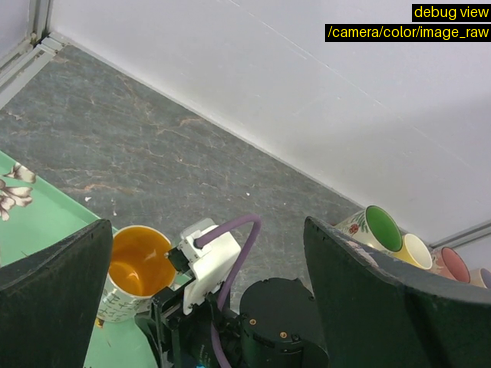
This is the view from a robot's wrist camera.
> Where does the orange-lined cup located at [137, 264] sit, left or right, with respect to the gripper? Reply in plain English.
Left.
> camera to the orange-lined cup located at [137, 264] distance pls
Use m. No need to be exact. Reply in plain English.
It's 0.46 m away.
